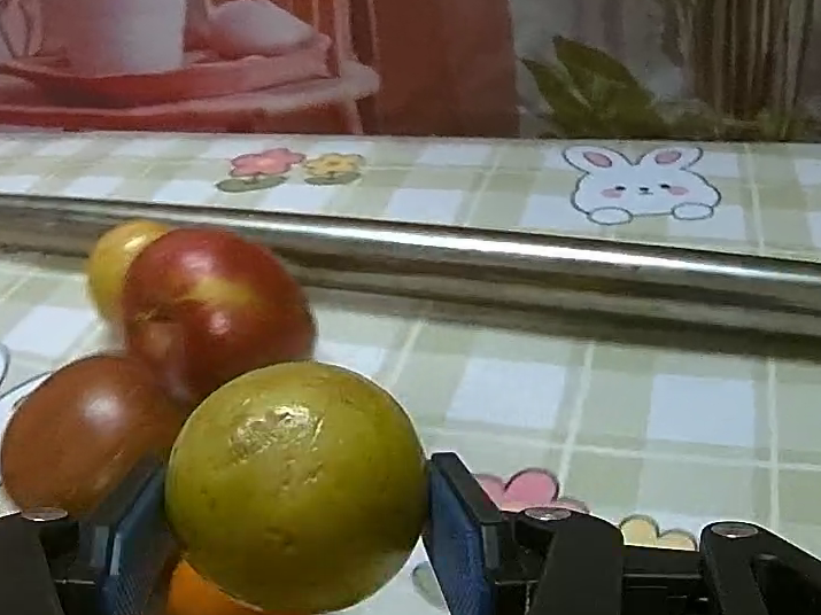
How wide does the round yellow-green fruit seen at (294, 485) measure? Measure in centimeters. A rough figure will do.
I'd say 4 centimeters.
